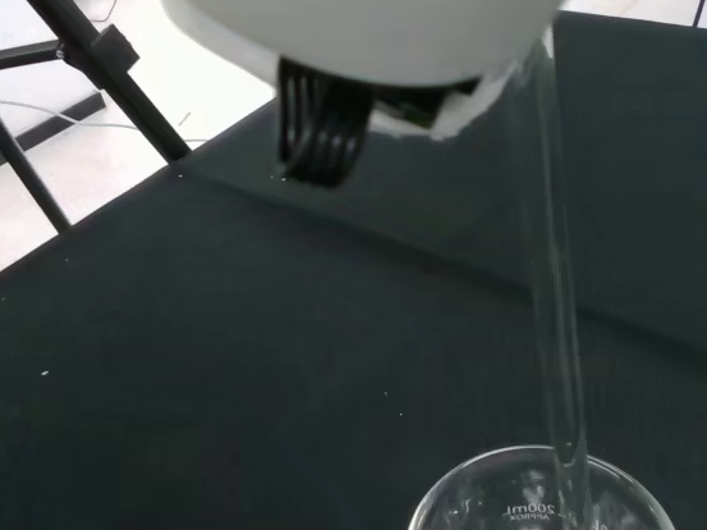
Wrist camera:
Question: depth from camera for the surface at 609,22
I need it in cm. Return JSON.
Answer: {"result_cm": 64}

Question: depth from camera for the surface at 206,87
I need it in cm. Return JSON.
Answer: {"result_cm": 242}

Question: depth from camera for the surface at 173,300
I need it in cm. Return JSON.
Answer: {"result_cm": 45}

